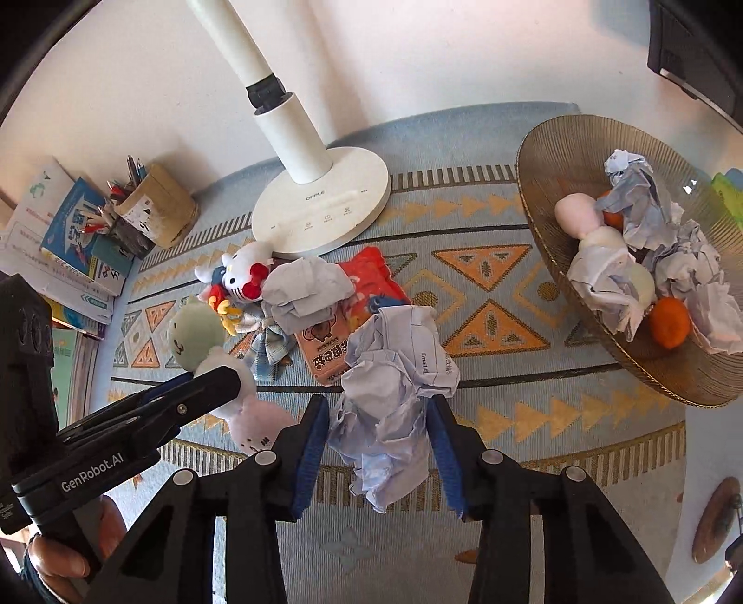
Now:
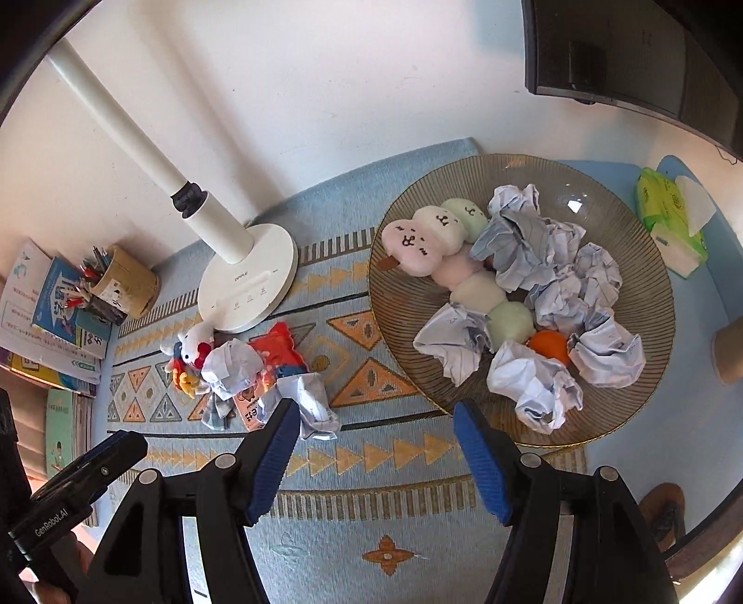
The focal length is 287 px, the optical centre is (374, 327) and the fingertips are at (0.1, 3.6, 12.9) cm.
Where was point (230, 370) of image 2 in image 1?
[310, 290]
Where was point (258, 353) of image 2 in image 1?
[347, 276]
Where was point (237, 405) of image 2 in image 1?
[300, 346]
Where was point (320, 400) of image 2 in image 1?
[437, 343]
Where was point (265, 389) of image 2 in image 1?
[353, 323]
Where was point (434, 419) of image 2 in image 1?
[562, 381]
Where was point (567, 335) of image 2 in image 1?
[686, 305]
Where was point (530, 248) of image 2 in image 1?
[660, 206]
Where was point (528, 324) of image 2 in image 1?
[652, 287]
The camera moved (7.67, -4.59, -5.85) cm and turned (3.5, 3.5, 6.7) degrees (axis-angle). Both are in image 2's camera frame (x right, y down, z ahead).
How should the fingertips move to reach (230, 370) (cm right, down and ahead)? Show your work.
Match in image 1: (310, 290)
Lens distortion: too large to triangulate
Estimated depth ≈ 23.1 cm
Right of the camera ≈ -12.9 cm
Down from the camera ≈ 3.8 cm
From the fingertips = (right, down, depth) - fingertips = (-12.9, 3.8, 23.1) - (0.1, 3.6, 12.9) = (-13.0, 0.2, 10.2) cm
Between the fingers? no
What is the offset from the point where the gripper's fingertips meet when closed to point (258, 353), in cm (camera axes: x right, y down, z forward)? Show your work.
Match in image 1: (347, 276)
Lens distortion: too large to triangulate
Estimated depth ≈ 26.8 cm
Right of the camera ≈ -11.6 cm
Down from the camera ≈ 2.6 cm
From the fingertips = (right, down, depth) - fingertips = (-11.6, 2.6, 26.8) - (0.1, 3.6, 12.9) = (-11.7, -1.0, 13.9) cm
Between the fingers? no
